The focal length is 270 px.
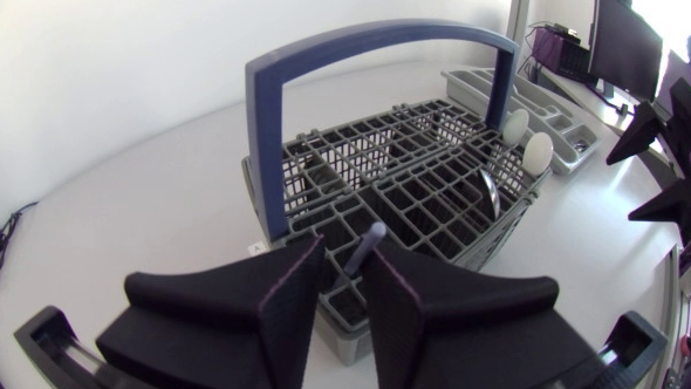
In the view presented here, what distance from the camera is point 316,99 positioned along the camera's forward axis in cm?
53.1

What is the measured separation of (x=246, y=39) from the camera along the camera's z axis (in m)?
0.46

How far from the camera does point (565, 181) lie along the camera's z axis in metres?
0.35

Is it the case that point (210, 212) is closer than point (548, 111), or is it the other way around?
point (210, 212)

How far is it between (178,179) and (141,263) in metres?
0.15

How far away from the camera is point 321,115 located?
476 millimetres

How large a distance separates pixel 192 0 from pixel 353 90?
401 millimetres

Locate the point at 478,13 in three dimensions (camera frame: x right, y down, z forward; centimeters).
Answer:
(56.9, -74.8, 82.3)

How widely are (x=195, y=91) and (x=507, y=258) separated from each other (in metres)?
0.61

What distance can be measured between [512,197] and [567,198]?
0.29 metres

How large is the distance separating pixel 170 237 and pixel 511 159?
1.215 ft

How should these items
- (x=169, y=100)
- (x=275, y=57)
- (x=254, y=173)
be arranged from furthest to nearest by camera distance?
(x=169, y=100) > (x=254, y=173) > (x=275, y=57)

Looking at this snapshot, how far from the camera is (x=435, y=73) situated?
2.232 feet

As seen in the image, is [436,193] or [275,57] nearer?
[275,57]

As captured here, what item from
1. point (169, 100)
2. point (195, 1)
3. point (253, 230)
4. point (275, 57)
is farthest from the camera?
point (169, 100)

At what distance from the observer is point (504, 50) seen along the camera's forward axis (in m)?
0.16

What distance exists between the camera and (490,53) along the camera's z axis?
1.04 meters

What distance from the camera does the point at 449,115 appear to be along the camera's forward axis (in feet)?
0.80

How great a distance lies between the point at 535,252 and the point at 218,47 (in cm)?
63.8

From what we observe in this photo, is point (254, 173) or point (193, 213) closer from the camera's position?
point (254, 173)

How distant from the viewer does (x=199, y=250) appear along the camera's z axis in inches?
10.39

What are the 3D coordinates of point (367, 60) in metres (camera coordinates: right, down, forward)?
(0.063, -0.377, 0.679)

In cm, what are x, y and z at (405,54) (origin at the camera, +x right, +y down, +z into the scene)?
(19.5, -44.3, 74.8)
